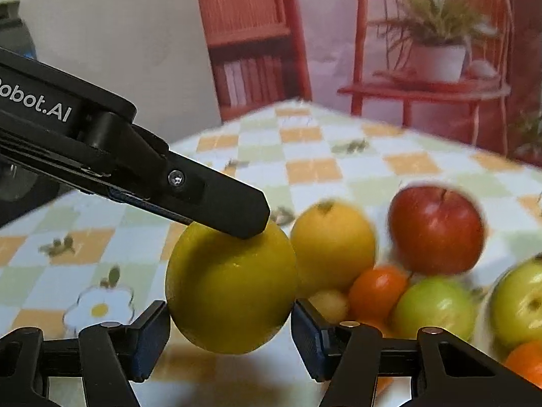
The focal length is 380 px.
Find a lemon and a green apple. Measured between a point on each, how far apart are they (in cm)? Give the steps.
Lemon: pixel (229, 290), depth ≈ 12.5 cm
Green apple: pixel (438, 301), depth ≈ 15.8 cm
Offset across the image ≈ 10.1 cm
Depth offset = 15.8 - 12.5 = 3.3 cm
Distance = √(offset across the image² + depth offset²) = √(10.1² + 3.3²) = 10.6 cm
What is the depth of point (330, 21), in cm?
71.0
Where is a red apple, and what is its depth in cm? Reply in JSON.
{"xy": [435, 226], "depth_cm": 19.9}
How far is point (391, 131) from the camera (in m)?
0.458
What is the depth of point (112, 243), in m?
0.327
